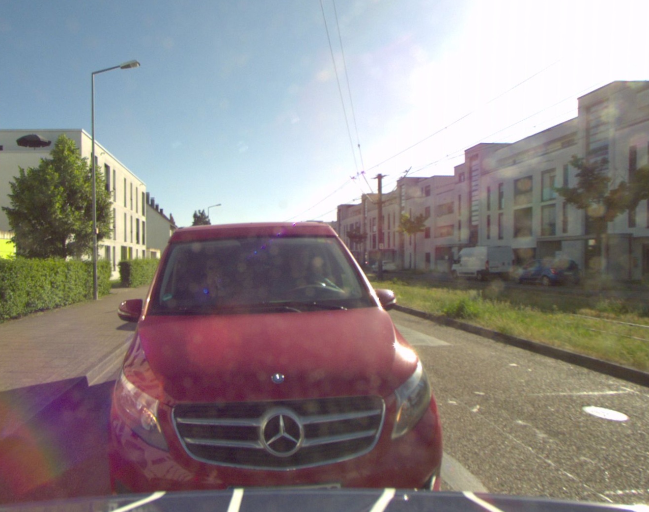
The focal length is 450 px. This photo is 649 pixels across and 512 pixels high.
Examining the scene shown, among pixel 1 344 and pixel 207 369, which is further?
pixel 1 344

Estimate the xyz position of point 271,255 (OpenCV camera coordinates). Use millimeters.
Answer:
(-464, -4, 3579)

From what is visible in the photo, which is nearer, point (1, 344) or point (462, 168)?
point (1, 344)

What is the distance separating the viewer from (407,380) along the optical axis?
2.60 m

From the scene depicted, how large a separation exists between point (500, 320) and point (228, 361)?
28.6 ft

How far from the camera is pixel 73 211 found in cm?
1557

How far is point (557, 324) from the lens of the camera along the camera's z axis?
476 inches

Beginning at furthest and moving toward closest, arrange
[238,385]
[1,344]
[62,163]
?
[62,163]
[1,344]
[238,385]

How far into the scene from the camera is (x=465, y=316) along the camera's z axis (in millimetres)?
10625

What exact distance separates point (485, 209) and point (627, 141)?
633 inches

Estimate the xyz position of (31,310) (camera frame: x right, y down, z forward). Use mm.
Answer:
(-7703, 1440, 10390)

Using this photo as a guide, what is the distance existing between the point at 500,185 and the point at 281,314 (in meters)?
46.0

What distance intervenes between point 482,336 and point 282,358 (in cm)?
723

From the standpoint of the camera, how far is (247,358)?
248 cm

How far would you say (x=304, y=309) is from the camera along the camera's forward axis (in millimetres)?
3407

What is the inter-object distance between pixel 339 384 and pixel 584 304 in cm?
1696

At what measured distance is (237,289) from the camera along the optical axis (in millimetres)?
5870

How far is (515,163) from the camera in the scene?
48550 mm

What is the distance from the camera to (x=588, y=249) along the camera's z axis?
36541 mm

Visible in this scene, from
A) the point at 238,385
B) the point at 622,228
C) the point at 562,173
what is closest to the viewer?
the point at 238,385

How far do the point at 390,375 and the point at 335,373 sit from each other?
0.30m

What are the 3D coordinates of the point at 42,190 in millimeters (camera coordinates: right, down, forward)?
(-10311, -2391, 14634)

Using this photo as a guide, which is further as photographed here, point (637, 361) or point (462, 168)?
point (462, 168)
